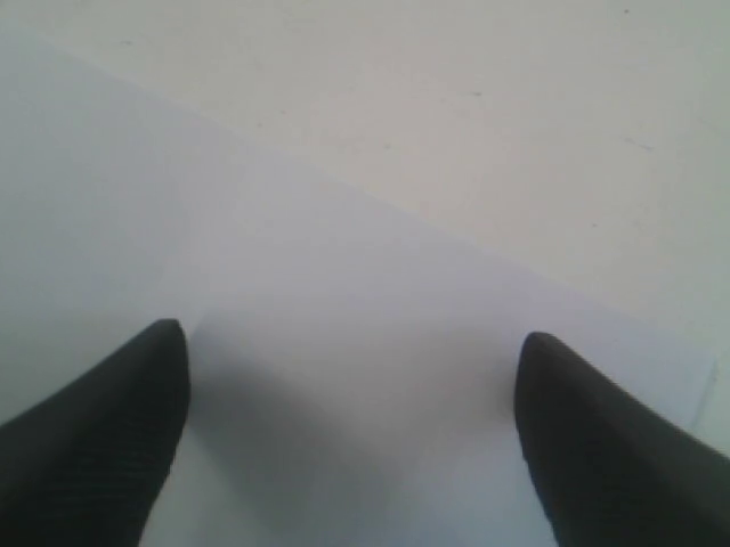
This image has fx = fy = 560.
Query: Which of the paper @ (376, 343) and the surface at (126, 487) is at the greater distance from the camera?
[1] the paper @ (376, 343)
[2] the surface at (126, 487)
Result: 1
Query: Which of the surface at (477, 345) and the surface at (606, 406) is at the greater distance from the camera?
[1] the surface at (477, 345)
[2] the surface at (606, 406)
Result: 1
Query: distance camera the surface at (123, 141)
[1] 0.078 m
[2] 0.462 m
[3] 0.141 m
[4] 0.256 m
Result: 3
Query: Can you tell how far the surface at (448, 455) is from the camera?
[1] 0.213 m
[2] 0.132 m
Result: 2
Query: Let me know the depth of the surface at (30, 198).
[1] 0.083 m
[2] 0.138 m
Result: 2
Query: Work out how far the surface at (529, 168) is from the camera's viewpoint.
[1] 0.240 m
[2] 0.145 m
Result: 2
